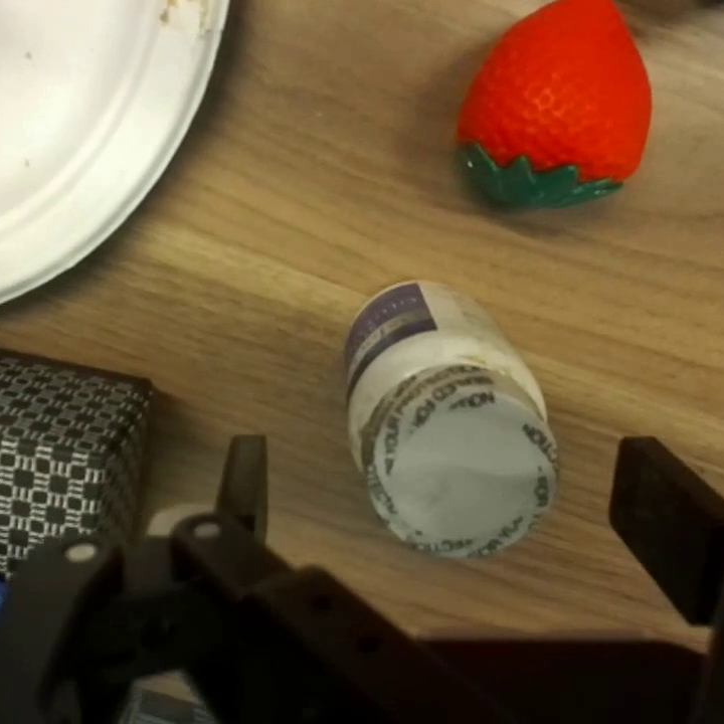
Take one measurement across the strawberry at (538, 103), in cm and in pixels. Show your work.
Real span ≈ 4.4 cm
Opposite edges: (464, 103), (651, 103)
Span in the image = 651 - 464 = 187 px
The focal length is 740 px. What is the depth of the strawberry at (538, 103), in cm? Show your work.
Depth = focal length · real span / span in the image = 740 · 4.4 / 187 = 17.4 cm
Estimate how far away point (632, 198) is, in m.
0.213
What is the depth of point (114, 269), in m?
0.225
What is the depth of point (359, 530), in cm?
25.4
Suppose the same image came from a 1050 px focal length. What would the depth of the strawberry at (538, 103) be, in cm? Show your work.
Depth = focal length · real span / span in the image = 1050 · 4.4 / 187 = 24.7 cm
